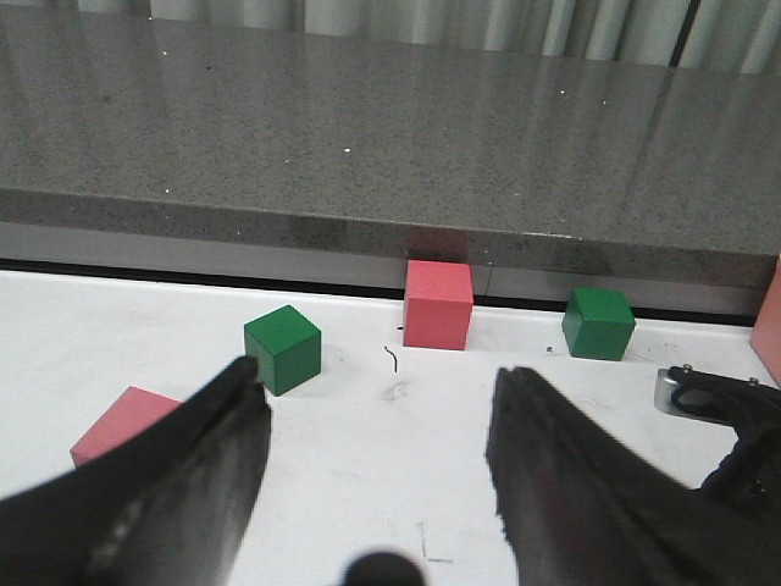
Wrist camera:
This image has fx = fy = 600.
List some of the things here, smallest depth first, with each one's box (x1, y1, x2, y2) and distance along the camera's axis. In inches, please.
red block: [70, 387, 181, 466], 16.1 in
green block: [244, 305, 321, 396], 19.2 in
red block: [404, 260, 473, 350], 21.1 in
green block: [563, 288, 636, 361], 21.6 in

